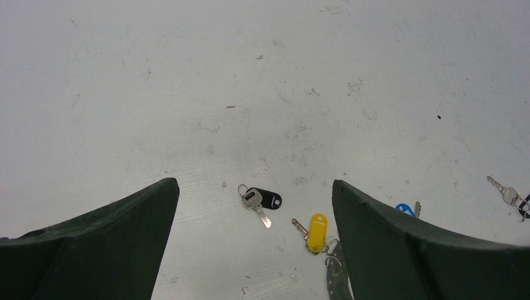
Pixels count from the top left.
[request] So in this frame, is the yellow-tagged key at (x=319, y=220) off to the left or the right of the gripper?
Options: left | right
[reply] right
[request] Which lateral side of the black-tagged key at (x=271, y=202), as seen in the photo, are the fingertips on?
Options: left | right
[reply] left
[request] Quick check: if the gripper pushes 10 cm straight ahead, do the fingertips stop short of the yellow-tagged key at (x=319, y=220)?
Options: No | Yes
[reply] No
